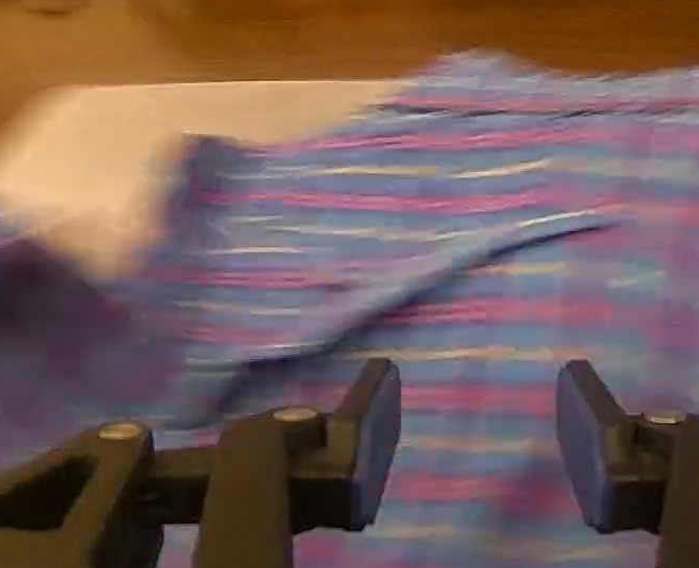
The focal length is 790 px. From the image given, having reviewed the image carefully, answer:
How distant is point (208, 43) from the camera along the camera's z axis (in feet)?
5.94

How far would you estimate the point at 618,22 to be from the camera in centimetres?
116.4

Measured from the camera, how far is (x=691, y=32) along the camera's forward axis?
1.06 m

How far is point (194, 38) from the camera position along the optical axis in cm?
187.5
